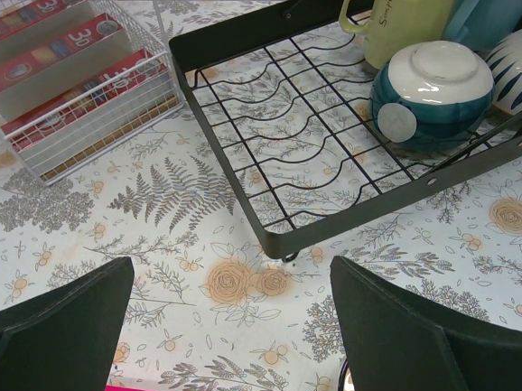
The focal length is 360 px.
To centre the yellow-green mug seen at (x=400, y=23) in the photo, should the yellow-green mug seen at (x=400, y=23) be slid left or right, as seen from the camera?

left

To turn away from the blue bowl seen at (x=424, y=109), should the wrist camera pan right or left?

left

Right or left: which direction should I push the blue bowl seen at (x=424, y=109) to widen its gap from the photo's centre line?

right

